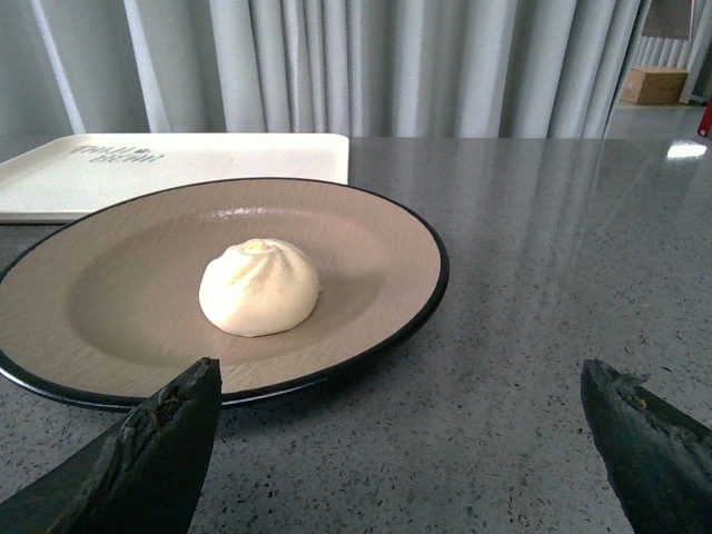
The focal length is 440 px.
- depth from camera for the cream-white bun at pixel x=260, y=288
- Approx. 20.9 centimetres
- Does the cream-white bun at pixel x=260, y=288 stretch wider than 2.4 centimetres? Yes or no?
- Yes
